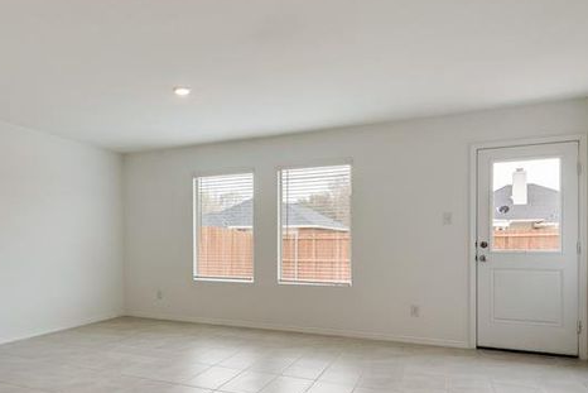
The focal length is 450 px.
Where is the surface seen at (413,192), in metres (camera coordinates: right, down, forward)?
(1.25, -0.01, 5.47)

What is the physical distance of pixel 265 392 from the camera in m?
3.35

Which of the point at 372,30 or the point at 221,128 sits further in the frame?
the point at 221,128

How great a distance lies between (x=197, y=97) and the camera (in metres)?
4.38

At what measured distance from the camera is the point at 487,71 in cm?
419

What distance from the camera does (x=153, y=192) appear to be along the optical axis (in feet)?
21.6

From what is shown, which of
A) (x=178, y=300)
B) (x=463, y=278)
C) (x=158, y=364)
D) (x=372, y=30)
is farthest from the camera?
(x=178, y=300)

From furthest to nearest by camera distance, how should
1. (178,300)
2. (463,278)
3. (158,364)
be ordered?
(178,300) → (463,278) → (158,364)

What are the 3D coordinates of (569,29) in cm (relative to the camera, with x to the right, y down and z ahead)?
(172, -105, 351)

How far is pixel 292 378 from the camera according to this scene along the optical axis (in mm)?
3732

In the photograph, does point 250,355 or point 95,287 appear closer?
point 250,355

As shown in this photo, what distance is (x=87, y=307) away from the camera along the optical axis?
5.83 meters

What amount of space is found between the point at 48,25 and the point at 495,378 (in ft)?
14.2

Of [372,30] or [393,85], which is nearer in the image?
[372,30]

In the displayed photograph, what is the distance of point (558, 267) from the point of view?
501cm

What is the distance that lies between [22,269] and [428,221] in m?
4.69

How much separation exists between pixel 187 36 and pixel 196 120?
2.10m

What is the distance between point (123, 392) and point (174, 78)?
2.59 metres

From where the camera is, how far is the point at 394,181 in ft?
18.2

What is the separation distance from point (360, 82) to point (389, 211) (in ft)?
5.90

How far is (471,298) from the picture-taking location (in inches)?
204

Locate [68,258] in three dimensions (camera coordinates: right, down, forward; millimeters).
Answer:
(-3018, 823, 5551)

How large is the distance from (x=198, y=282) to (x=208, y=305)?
1.16ft
